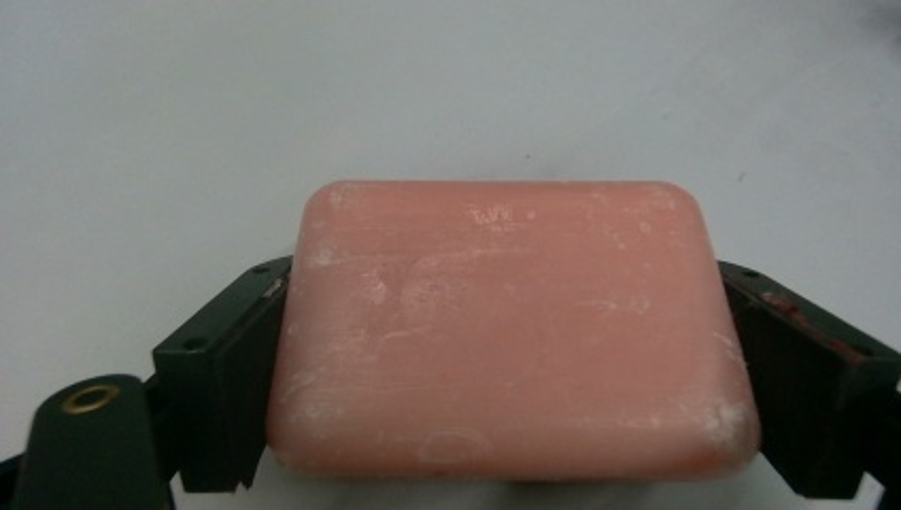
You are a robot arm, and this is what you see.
Could you tell me the width of the pink soap bar?
Answer:
It's about 48 mm across.
Estimate the camera's range to the pink soap bar.
Answer:
Depth: 71 mm.
How much length does the pink soap bar have?
Answer:
My estimate is 72 mm.
